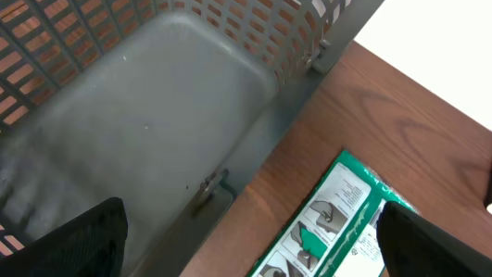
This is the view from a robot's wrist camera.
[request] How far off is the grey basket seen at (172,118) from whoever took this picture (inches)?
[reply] ~17.3 inches
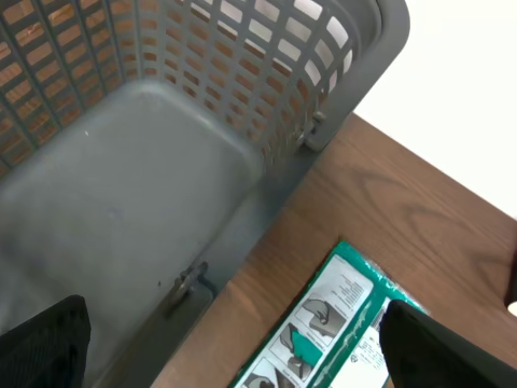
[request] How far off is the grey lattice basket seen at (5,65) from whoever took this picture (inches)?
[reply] ~12.4 inches
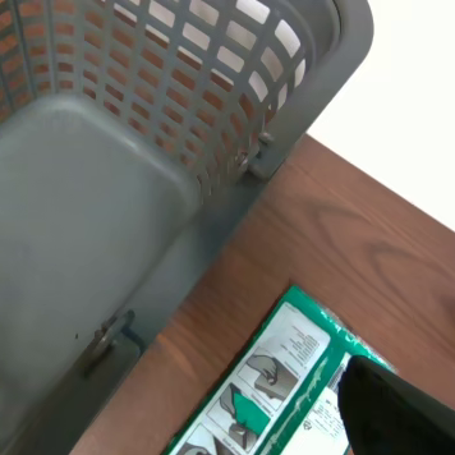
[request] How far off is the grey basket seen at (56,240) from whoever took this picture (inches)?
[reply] ~17.3 inches
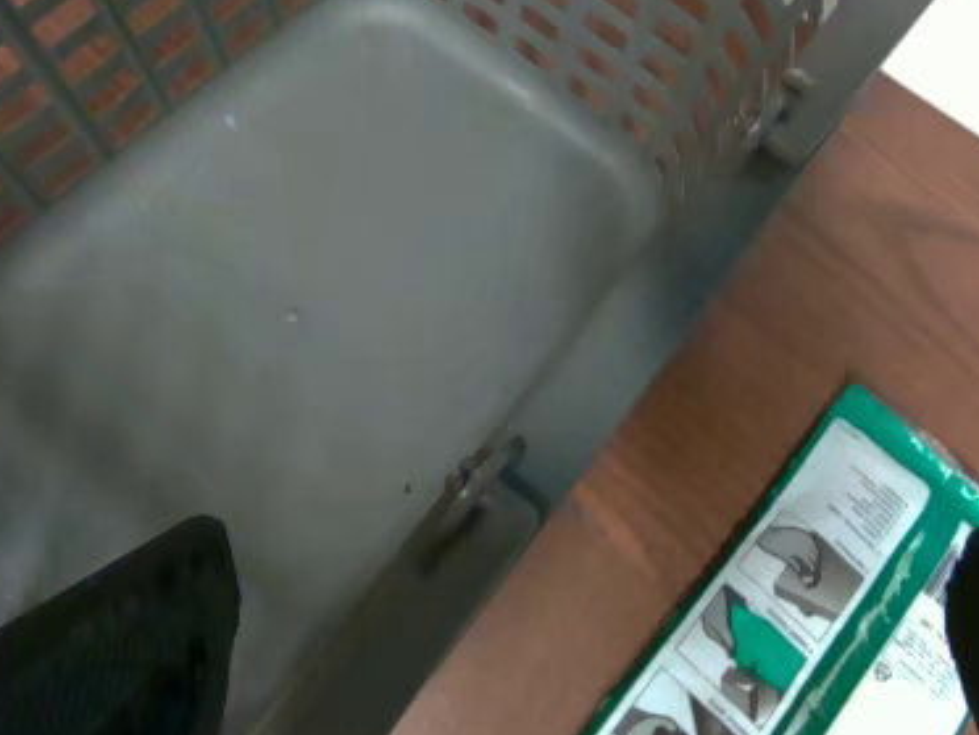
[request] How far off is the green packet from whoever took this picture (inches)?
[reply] ~15.5 inches
